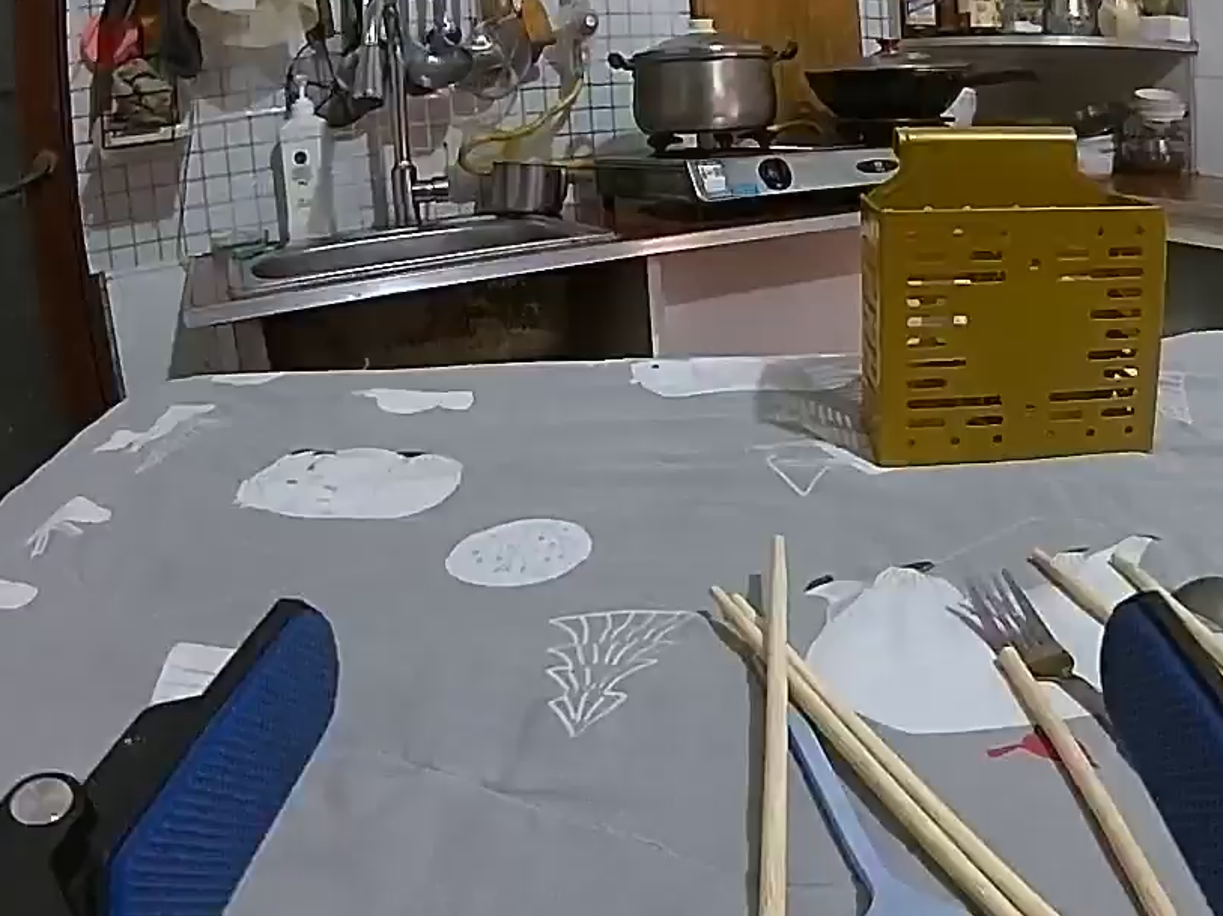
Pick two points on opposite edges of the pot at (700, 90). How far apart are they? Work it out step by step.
True span ≈ 24.5 cm
Edge pixels: (632, 93), (777, 79)
Span in the image = √((777 - 632)² + (93 - 79)²) = 146 px
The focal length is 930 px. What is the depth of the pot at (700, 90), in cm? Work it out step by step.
Distance from the camera = focal length · true span / span in the image = 930 · 24.5 / 146 = 156.1 cm
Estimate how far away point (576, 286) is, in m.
1.332
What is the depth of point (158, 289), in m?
1.428
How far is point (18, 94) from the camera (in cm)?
123.3
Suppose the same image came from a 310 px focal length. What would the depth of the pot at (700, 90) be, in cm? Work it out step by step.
Distance from the camera = focal length · true span / span in the image = 310 · 24.5 / 146 = 52.0 cm
